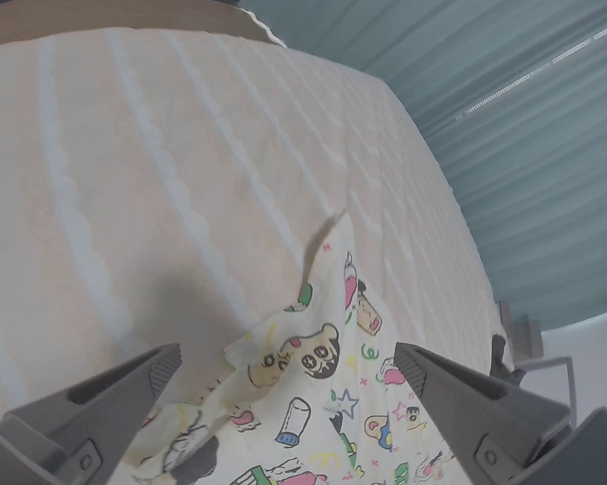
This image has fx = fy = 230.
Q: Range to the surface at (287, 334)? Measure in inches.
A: The photo places the surface at (287, 334) at a depth of 6.7 inches.
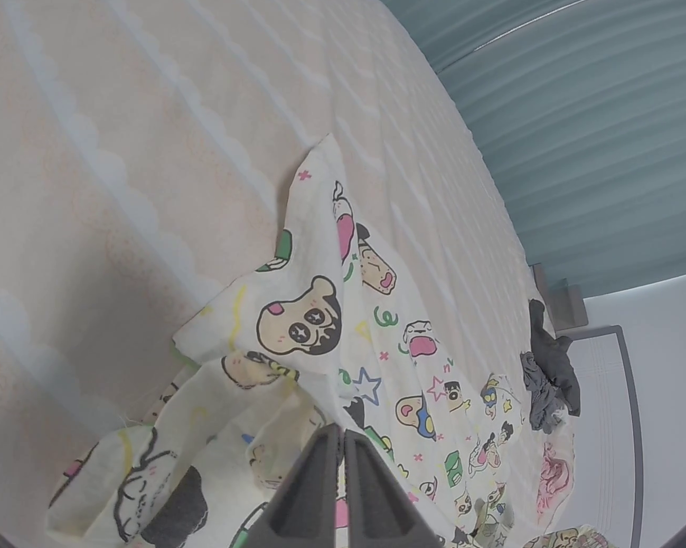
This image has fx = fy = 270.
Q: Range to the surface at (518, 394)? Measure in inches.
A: The photo places the surface at (518, 394) at a depth of 21.6 inches.
